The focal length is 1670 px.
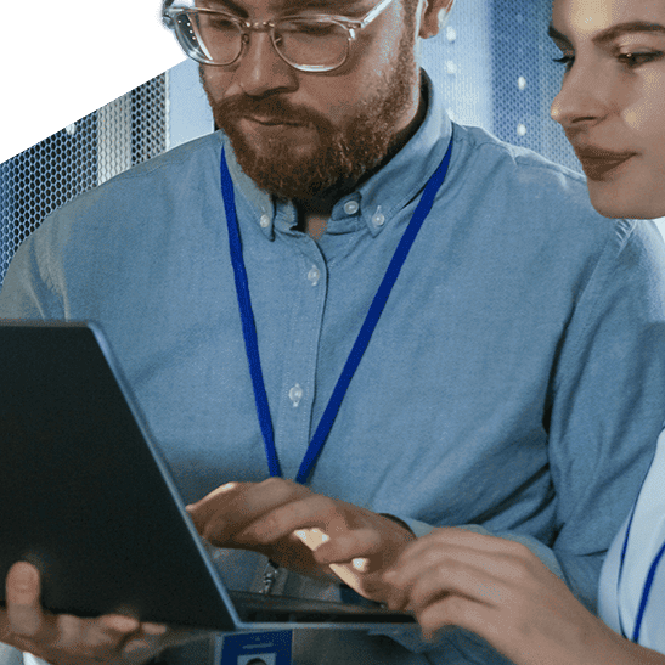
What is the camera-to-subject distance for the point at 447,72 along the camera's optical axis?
273 centimetres

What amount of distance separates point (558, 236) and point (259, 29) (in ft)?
1.88

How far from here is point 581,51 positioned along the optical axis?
2.48 m

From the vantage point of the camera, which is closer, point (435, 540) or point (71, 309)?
point (435, 540)

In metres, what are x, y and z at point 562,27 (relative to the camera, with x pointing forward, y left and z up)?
(2.52, -0.34, 0.46)

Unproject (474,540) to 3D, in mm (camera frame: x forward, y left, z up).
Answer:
(2328, -199, -291)

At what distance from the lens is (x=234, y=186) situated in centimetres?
284

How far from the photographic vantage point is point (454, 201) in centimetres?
271

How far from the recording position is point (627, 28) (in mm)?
2400

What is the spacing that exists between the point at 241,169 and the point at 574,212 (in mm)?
573

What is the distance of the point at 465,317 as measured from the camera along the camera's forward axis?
2.66 m

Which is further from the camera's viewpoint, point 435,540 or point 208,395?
point 208,395

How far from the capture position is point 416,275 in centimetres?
270

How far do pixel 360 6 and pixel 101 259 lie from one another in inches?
25.4

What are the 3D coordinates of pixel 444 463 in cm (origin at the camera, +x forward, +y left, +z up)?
(262, -18, -21)

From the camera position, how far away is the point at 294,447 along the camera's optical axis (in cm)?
270

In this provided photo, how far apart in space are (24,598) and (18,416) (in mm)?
337

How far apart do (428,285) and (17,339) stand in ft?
2.17

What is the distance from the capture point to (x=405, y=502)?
263cm

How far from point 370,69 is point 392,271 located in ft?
1.05
